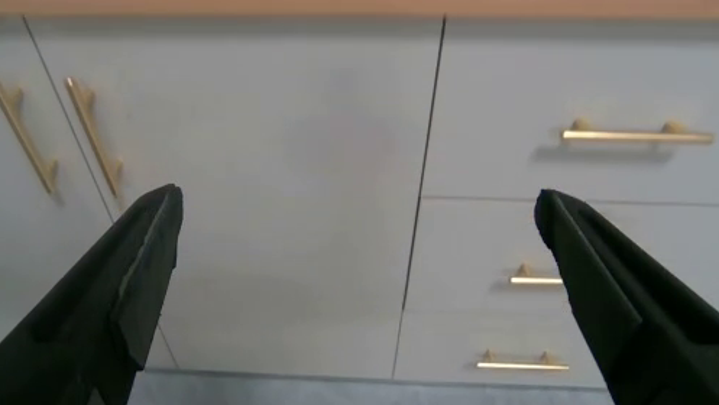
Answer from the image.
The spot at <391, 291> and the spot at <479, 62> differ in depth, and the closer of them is the spot at <479, 62>.
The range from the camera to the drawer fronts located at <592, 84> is 0.434 m.
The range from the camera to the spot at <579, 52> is 0.413 m.
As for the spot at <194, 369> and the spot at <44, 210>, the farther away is the spot at <194, 369>.
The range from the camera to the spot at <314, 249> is 0.564 m.
